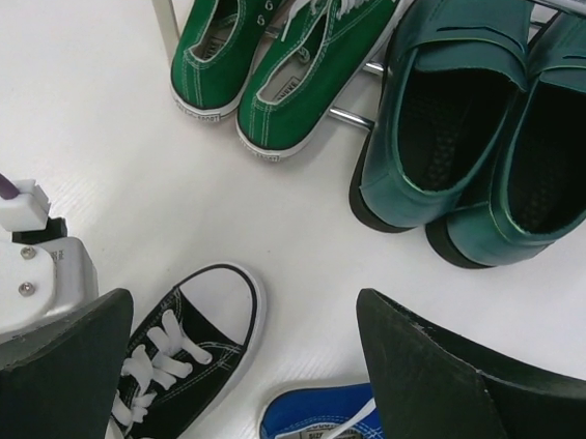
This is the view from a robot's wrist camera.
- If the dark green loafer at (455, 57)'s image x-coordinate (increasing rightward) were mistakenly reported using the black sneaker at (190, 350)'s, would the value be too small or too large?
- Too small.
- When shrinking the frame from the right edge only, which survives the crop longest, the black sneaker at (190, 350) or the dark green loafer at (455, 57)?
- The black sneaker.
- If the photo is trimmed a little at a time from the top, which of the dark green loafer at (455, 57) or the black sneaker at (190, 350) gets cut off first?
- The dark green loafer.
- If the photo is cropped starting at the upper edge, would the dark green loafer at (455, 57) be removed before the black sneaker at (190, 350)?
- Yes.
